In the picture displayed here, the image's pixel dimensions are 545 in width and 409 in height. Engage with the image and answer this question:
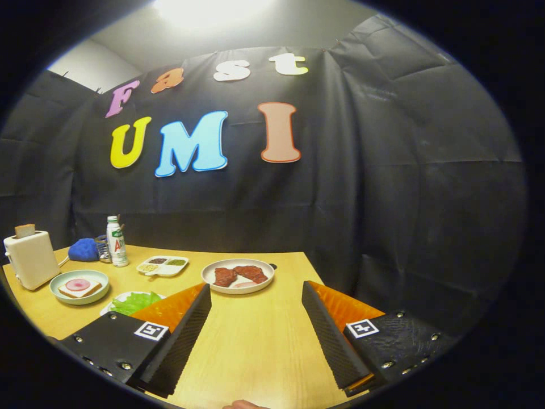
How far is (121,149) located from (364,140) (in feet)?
3.602

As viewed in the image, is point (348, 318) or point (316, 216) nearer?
point (348, 318)

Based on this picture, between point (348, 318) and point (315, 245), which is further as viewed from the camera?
point (315, 245)

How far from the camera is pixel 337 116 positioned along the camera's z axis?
509 mm

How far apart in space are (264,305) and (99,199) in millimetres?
1034

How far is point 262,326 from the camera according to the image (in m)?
0.203

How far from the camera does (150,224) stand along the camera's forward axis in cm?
66.8

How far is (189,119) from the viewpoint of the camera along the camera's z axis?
2.215 feet

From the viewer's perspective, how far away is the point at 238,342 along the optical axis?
0.530 feet

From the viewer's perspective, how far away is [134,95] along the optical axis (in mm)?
689

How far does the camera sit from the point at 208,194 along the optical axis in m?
0.660

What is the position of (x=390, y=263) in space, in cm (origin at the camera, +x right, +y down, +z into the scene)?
(41.5, 22.6, 52.2)

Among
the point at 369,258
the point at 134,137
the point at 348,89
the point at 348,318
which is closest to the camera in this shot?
the point at 348,318

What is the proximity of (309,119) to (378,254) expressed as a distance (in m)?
0.591

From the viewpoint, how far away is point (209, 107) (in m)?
0.654

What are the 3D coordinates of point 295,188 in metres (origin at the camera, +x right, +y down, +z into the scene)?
(0.079, -0.062, 0.633)

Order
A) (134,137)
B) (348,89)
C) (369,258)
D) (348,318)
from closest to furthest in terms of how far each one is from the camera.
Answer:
(348,318) → (348,89) → (369,258) → (134,137)

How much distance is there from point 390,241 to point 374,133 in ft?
1.325

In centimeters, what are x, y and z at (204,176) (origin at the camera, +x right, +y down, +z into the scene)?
(-25.6, -12.4, 66.2)

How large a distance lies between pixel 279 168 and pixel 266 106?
278 millimetres

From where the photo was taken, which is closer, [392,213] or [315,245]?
[392,213]

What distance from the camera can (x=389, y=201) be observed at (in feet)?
1.736

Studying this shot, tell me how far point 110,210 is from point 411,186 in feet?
4.301
